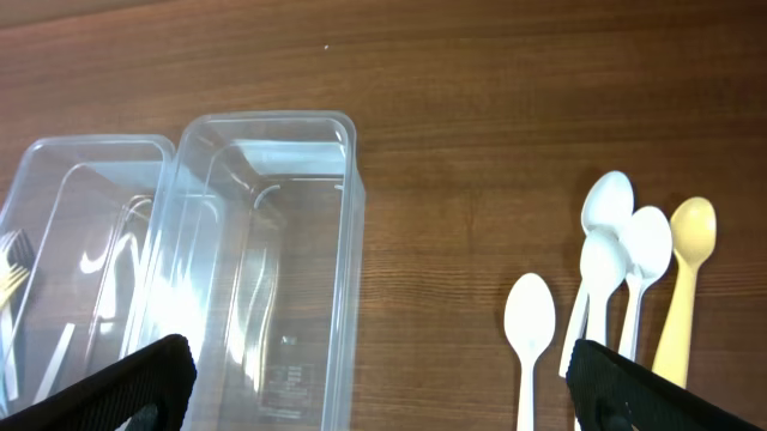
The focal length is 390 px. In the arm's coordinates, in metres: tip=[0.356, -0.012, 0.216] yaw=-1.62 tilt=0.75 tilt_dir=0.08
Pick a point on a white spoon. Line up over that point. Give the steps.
White spoon: pixel (529, 316)
Where the gripper would land: (412, 345)
Gap right in the image ≈ 0.089 m
Gap up in the image ≈ 0.021 m
Image right, in the arm's axes = (cos(yaw), sin(yaw)) = (cos(-1.62), sin(-1.62)) = (-0.049, -0.999)
Image up, in the arm's axes = (-sin(yaw), cos(yaw)) = (0.999, -0.049)
Move = gap right * image right + gap up * image up = 0.089 * (-0.049, -0.999) + 0.021 * (0.999, -0.049) = (0.017, -0.090) m
Target = tip + move = (0.356, -0.012) + (0.017, -0.090) = (0.373, -0.102) m
Distance to move = sqrt(0.017^2 + (-0.090)^2) = 0.092 m
Already lined up (within 0.02 m)? 0.092 >= 0.02, so no
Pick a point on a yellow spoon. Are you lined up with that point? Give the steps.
Yellow spoon: pixel (693, 219)
Where the gripper would land: (412, 345)
Gap right in the image ≈ 0.220 m
Gap up in the image ≈ 0.094 m
Image right, in the arm's axes = (cos(yaw), sin(yaw)) = (cos(-1.62), sin(-1.62)) = (-0.049, -0.999)
Image up, in the arm's axes = (-sin(yaw), cos(yaw)) = (0.999, -0.049)
Move = gap right * image right + gap up * image up = 0.220 * (-0.049, -0.999) + 0.094 * (0.999, -0.049) = (0.083, -0.224) m
Target = tip + move = (0.356, -0.012) + (0.083, -0.224) = (0.439, -0.236) m
Distance to move = sqrt(0.083^2 + (-0.224)^2) = 0.239 m
Lined up (within 0.02 m)? 0.239 >= 0.02, so no
